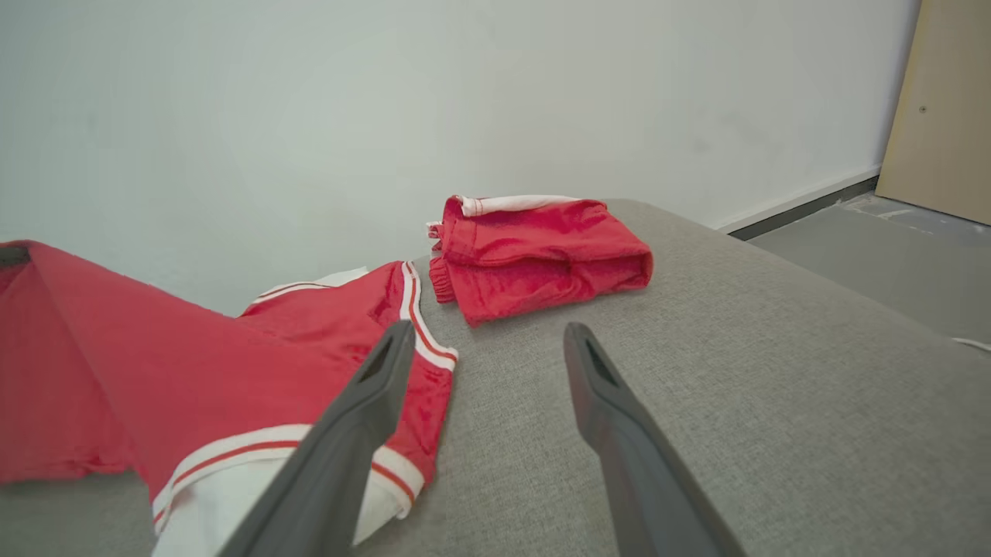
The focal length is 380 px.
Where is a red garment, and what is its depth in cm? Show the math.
Location: (528, 260)
Endpoints: (430, 269), (623, 224)
Apparent size = √((623 − 430)² + (269 − 224)²) = 198 px
Real size ≈ 14.8 cm
Distance from the camera = focal length × real size ÷ apparent size = 380 × 14.8 ÷ 198 = 28.4 cm
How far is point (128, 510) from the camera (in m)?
0.215
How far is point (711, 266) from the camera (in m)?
0.270
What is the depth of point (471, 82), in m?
0.578
